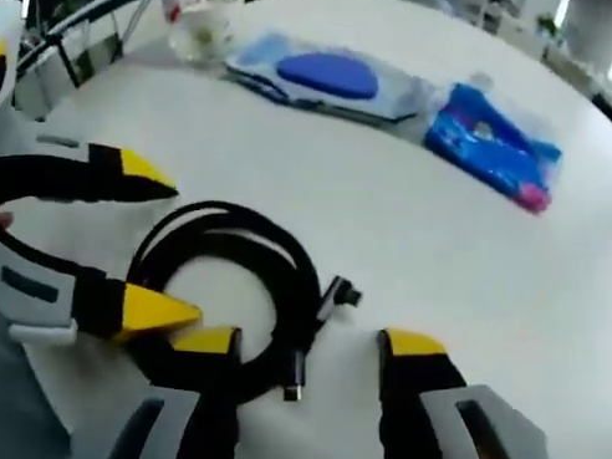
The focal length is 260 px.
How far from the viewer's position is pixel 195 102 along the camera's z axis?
22.7 centimetres

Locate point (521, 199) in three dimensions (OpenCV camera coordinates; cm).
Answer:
(18.0, -2.2, 16.5)

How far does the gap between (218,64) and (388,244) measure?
0.29 m

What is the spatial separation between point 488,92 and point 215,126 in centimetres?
24.7

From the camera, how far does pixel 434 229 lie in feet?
0.52

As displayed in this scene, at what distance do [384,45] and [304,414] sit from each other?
0.44 m

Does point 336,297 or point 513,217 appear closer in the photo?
point 336,297

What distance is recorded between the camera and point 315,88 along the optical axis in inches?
8.88

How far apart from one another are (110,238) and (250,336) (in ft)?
0.40

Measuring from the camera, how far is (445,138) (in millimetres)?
185

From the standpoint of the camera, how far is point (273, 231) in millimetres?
145

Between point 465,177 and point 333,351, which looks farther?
point 465,177

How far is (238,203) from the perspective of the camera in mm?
166

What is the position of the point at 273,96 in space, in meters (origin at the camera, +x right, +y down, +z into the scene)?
(-0.031, -0.123, 0.222)

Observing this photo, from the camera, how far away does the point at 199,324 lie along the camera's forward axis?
127 mm

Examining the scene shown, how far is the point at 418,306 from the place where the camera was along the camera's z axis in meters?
0.13

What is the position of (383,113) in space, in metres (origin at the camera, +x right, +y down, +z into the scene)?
(0.064, -0.095, 0.196)

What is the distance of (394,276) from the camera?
0.14 meters

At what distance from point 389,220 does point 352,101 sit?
12.0cm

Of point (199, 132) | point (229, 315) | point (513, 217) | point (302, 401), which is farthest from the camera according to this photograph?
point (199, 132)

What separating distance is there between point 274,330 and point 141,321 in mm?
61

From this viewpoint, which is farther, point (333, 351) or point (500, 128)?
point (500, 128)

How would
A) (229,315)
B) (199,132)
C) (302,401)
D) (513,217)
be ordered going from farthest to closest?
1. (199,132)
2. (513,217)
3. (229,315)
4. (302,401)
